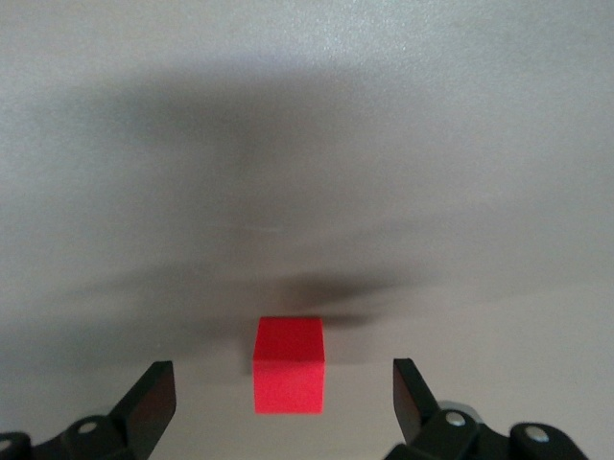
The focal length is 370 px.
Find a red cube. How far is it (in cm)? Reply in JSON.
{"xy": [289, 377], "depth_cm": 17.9}
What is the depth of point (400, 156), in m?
0.172
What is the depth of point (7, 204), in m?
0.177
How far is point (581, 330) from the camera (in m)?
0.213
